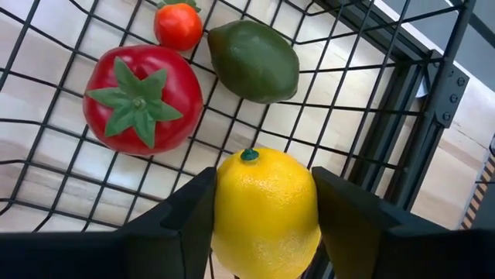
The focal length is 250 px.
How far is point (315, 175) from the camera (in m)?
0.098
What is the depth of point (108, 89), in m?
0.131
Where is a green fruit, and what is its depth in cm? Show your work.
Pixel: (255, 60)
Edges: (247, 20), (263, 103)
Span in pixels = sqrt((263 - 247)**2 + (103 - 20)**2) = 85 px
Real span ~ 5.8 cm
Depth = focal length * real span / span in pixels = 250 * 5.8 / 85 = 17.1 cm
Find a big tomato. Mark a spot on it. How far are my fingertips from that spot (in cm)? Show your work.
Where the fingertips would meet: pixel (270, 181), depth ~ 10.9 cm
Big tomato: pixel (143, 98), depth ~ 13.3 cm
Ahead = object depth - fingertip depth = 13.3 - 10.9 = 2.4 cm
Right of the fingertips ~ -6.5 cm
Down from the fingertips ~ -4.0 cm
Straight-line distance = sqrt(ahead**2 + right**2 + down**2) = sqrt(2.4**2 + (-6.5)**2 + (-4.0)**2) = 8.0 cm
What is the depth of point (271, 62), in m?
0.170
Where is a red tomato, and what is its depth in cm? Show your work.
Pixel: (178, 20)
Edges: (154, 27), (202, 27)
Span in pixels = 202 - 154 = 48 px
Real span ~ 3.3 cm
Depth = focal length * real span / span in pixels = 250 * 3.3 / 48 = 17.2 cm
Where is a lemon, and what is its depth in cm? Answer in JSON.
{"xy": [265, 239], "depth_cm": 8.8}
